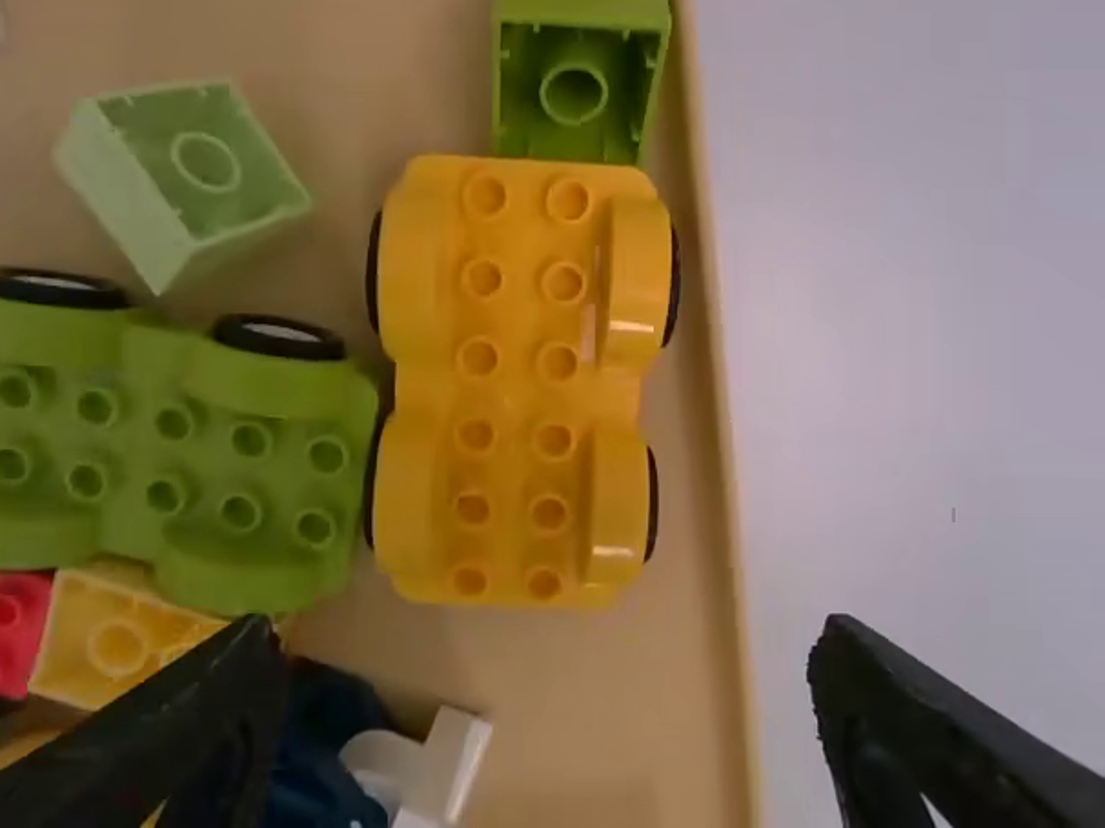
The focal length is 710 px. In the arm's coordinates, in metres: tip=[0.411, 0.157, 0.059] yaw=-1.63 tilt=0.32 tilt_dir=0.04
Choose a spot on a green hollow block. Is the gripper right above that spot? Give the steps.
Green hollow block: pixel (581, 19)
Going straight down, the gripper lands at: (549, 528)
Error right in the picture ≈ 0.007 m
Error up in the picture ≈ 0.099 m
Picture right, in the arm's axes = (cos(yaw), sin(yaw)) = (cos(-1.63), sin(-1.63)) = (-0.059, -0.998)
Picture up, in the arm's axes = (-sin(yaw), cos(yaw)) = (0.998, -0.059)
Move = error right × picture right + error up × picture up = 0.007 × (-0.059, -0.998) + 0.099 × (0.998, -0.059) = (0.098, -0.013) m
Goal = tip + move = (0.411, 0.157) + (0.098, -0.013) = (0.509, 0.144) m
Distance to move = √(0.098² + (-0.013)²) = 0.099 m
Lined up (within 0.02 m)? 0.099 ≥ 0.02, so no
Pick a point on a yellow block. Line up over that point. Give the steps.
Yellow block: pixel (525, 272)
Going straight down, the gripper lands at: (549, 528)
Error right in the picture ≈ -0.004 m
Error up in the picture ≈ 0.053 m
Picture right, in the arm's axes = (cos(yaw), sin(yaw)) = (cos(-1.63), sin(-1.63)) = (-0.059, -0.998)
Picture up, in the arm's axes = (-sin(yaw), cos(yaw)) = (0.998, -0.059)
Move = error right × picture right + error up × picture up = -0.004 × (-0.059, -0.998) + 0.053 × (0.998, -0.059) = (0.053, 0.001) m
Goal = tip + move = (0.411, 0.157) + (0.053, 0.001) = (0.464, 0.158) m
Distance to move = √(0.053² + 0.001²) = 0.053 m
Already lined up (within 0.02 m)? 0.053 ≥ 0.02, so no
